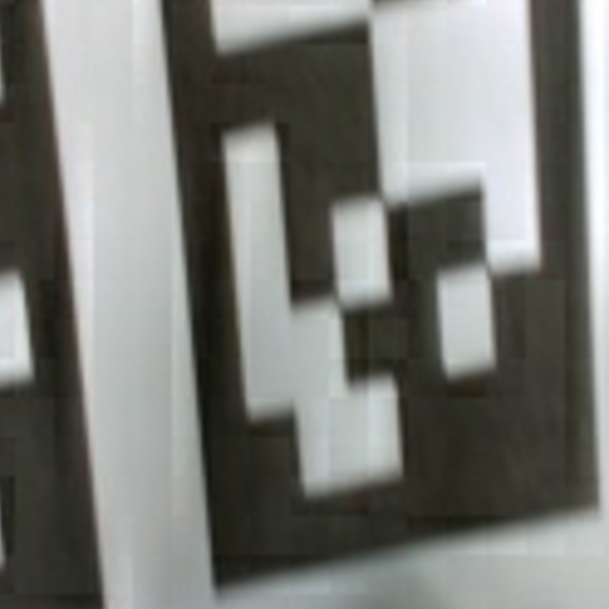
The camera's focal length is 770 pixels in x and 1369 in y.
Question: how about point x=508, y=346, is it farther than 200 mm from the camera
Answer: no

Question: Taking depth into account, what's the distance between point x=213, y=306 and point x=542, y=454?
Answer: ~41 mm

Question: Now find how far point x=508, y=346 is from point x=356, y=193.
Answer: ~21 mm

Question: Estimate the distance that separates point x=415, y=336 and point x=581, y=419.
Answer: ~21 mm

